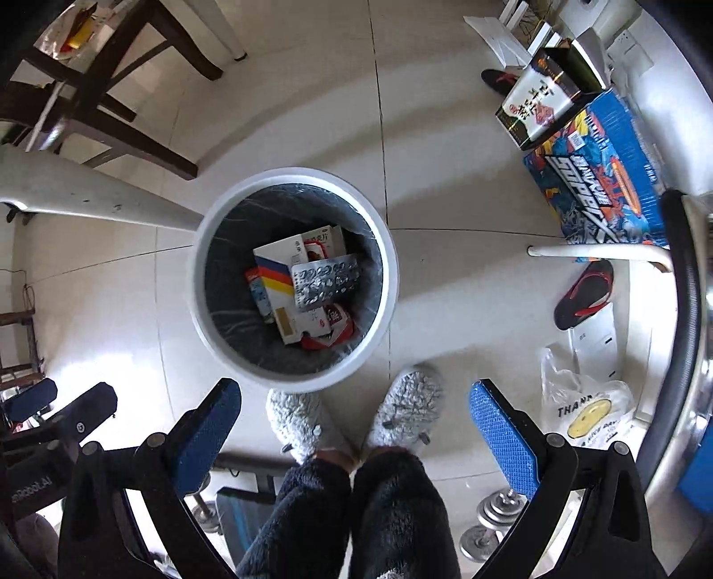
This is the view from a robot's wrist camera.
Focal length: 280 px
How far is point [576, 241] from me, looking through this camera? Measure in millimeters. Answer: 456 mm
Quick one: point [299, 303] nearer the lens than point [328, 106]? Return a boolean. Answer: True
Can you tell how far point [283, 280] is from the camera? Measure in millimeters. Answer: 364 mm
